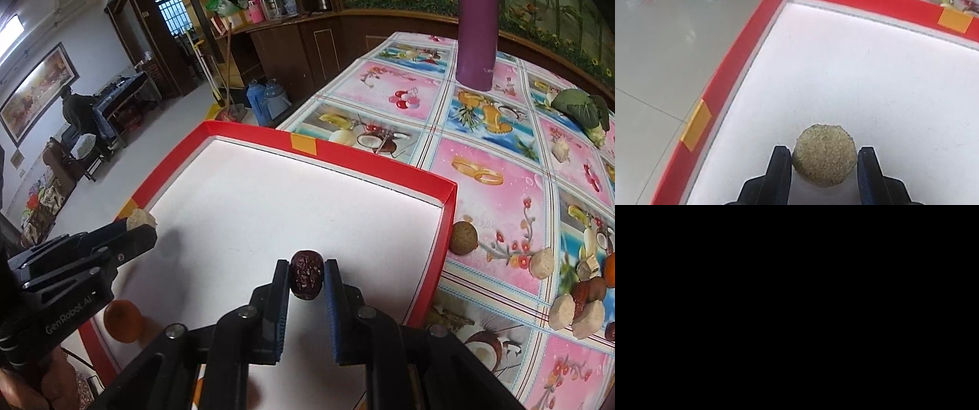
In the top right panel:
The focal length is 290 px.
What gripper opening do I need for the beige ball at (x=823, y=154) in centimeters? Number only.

3

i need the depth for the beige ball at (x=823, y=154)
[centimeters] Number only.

12

